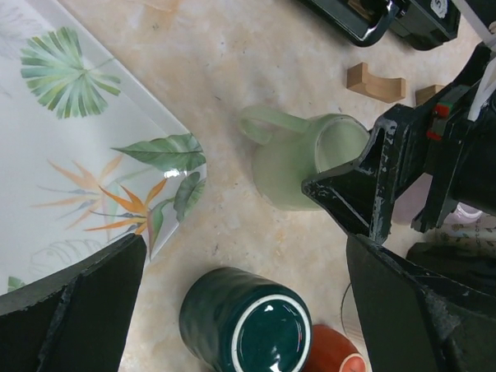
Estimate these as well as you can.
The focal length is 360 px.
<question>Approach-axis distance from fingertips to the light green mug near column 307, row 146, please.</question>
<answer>About 13.9 centimetres, forward only.</answer>
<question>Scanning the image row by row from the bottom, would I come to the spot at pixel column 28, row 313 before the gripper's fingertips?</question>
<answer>Yes.</answer>
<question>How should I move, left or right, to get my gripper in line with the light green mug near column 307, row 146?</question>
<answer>Right, as far as I can tell.</answer>
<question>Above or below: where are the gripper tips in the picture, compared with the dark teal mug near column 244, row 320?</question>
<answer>The gripper tips appear above the dark teal mug near column 244, row 320 in the picture.</answer>
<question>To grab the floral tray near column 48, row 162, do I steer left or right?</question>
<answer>Left for the floral tray near column 48, row 162.</answer>
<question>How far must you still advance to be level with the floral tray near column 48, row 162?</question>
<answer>11.2 centimetres along the approach axis.</answer>
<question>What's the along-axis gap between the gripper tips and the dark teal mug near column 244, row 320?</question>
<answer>Roughly 1.5 centimetres ahead of the tips.</answer>
